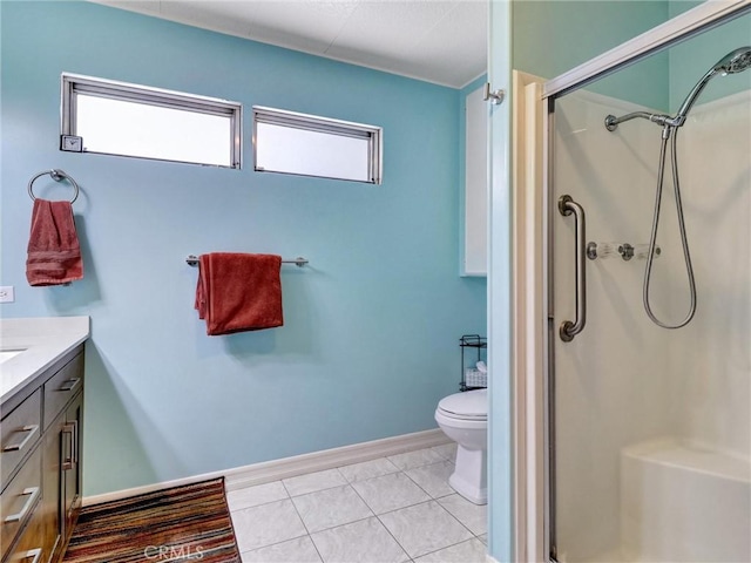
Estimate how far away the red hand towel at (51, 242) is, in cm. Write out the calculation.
Edges: (54, 200), (54, 285)
Real span ~ 36.9 cm
Span in the image = 285 - 200 = 85 px
Focal length ~ 410 px
Depth = focal length * real span / span in the image = 410 * 36.9 / 85 = 178.0 cm
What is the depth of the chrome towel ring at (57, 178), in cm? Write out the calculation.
Edges: (27, 183), (79, 188)
Real span ~ 23.6 cm
Span in the image = sqrt((79 - 27)**2 + (188 - 183)**2) = 52 px
Depth = focal length * real span / span in the image = 410 * 23.6 / 52 = 186.1 cm
